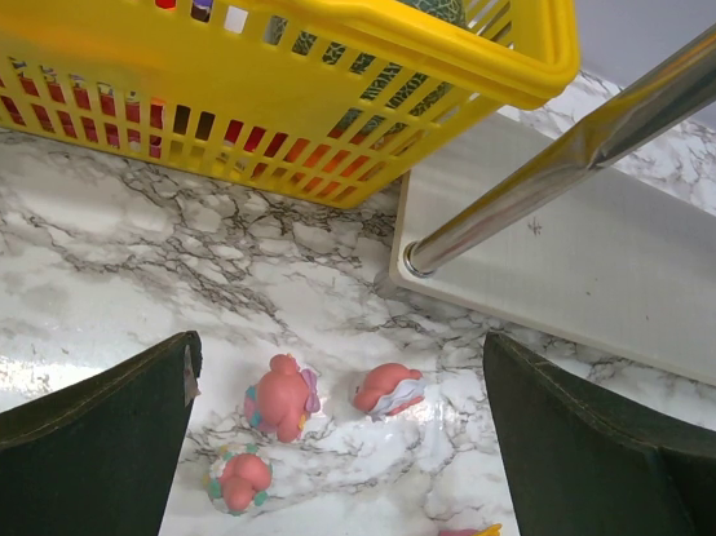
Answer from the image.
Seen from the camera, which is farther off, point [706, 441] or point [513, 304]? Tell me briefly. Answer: The more distant is point [513, 304].
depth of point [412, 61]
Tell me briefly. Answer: That's 240 mm.
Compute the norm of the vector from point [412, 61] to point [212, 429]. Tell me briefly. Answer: It comes to 280 mm.
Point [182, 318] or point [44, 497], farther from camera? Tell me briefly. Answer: Point [182, 318] is further.
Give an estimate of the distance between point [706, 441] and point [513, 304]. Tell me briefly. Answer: Approximately 362 mm.
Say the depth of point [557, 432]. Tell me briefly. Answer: 94 mm from the camera.
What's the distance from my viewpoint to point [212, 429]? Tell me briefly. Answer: Its depth is about 363 mm.
